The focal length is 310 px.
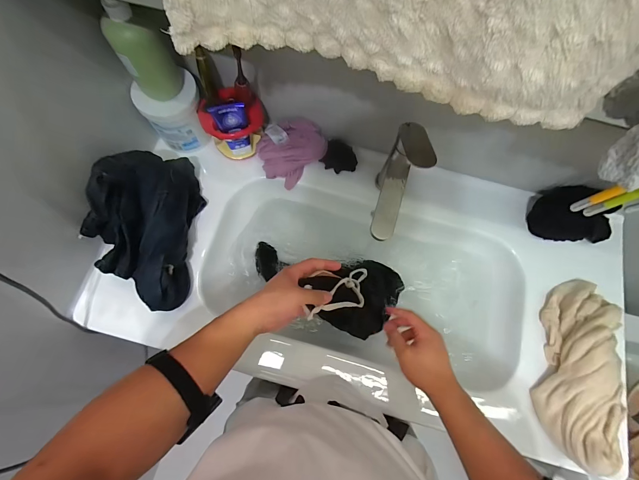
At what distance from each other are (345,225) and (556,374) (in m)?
0.464

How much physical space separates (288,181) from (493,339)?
0.530 metres

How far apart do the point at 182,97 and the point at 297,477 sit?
590 millimetres

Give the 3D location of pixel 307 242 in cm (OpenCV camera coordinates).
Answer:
(-2.6, 0.7, 67.2)

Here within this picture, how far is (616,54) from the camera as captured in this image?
202mm

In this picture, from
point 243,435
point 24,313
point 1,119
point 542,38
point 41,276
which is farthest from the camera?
point 41,276

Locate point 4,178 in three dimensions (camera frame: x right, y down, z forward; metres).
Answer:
(-0.411, -0.080, 0.400)

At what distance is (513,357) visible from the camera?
1.933 feet

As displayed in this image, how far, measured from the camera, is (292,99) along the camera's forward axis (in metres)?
0.588

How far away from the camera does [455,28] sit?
0.701ft

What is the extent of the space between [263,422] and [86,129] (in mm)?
537

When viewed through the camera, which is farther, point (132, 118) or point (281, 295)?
point (132, 118)

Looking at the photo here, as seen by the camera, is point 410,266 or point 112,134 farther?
point 410,266

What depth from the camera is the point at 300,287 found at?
459 millimetres

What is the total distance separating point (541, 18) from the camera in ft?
0.638

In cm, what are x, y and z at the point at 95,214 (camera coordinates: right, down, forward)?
(-36.3, -4.1, 49.8)

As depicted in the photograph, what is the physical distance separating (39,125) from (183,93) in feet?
0.713

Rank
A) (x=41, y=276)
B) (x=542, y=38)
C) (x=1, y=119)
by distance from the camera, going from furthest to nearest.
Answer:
(x=41, y=276) > (x=1, y=119) > (x=542, y=38)

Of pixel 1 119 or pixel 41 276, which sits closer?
pixel 1 119

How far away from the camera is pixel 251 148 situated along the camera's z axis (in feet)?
2.116

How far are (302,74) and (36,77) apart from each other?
1.277 ft

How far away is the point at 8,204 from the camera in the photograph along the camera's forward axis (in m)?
0.425

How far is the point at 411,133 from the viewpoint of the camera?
1.629 feet
